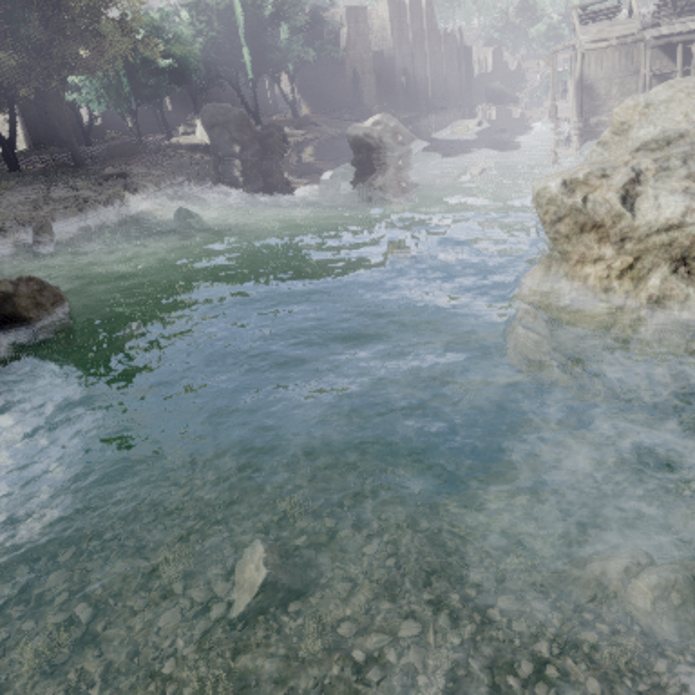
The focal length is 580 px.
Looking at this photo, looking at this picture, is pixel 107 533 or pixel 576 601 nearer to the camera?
pixel 576 601

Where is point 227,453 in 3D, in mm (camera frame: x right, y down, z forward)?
(-1719, 1527, 8875)

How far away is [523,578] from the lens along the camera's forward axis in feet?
20.7

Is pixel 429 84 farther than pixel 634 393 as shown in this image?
Yes

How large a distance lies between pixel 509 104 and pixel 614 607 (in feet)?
254

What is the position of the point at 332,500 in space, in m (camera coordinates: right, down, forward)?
(-0.15, 1.90, 7.48)

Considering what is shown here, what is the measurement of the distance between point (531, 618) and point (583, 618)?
505mm

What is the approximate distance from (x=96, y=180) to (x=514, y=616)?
28.5 meters

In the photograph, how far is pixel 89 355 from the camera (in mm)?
12849

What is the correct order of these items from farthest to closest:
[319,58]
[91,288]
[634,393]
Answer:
[319,58] → [91,288] → [634,393]

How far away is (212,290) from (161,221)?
27.2 feet

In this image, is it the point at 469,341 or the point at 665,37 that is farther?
the point at 665,37

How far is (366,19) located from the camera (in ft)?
195

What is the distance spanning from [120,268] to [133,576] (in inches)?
542

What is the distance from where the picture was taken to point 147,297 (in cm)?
1654

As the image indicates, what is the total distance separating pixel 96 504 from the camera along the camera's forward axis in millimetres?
8240

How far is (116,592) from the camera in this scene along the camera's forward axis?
6652 millimetres

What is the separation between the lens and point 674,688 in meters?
4.49

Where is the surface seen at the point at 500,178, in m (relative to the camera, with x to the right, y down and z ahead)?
(8.10, -8.93, 29.26)

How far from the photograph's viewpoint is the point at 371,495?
750cm

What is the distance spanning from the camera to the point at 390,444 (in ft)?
28.8

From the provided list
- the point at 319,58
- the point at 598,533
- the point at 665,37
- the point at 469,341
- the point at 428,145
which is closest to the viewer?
the point at 598,533

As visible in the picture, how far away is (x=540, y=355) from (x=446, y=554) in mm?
4099
